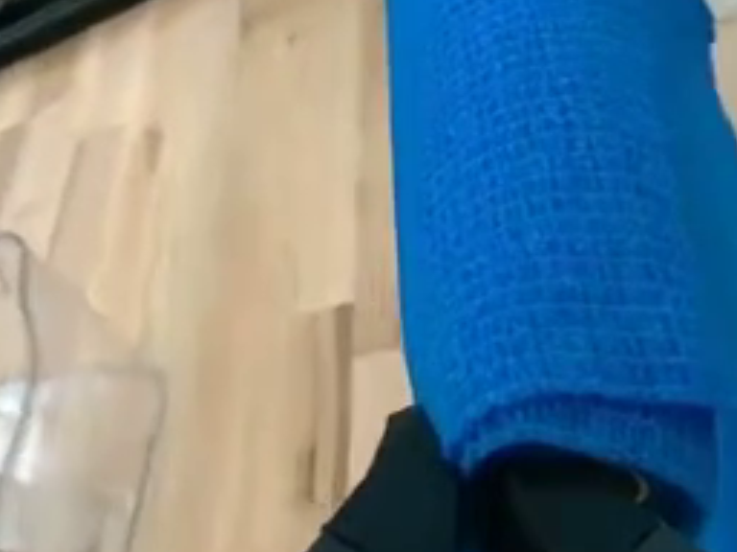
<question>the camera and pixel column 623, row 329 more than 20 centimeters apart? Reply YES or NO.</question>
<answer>NO.</answer>
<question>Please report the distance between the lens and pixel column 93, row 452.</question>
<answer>Approximately 47.5 centimeters.</answer>
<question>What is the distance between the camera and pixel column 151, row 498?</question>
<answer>44.0 centimeters.</answer>
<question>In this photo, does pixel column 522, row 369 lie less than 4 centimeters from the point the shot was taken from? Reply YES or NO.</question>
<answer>NO.</answer>
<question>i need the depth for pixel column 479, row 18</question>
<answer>It's about 11.7 centimeters away.</answer>
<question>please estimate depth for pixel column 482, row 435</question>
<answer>I'd say 9.0 centimeters.</answer>
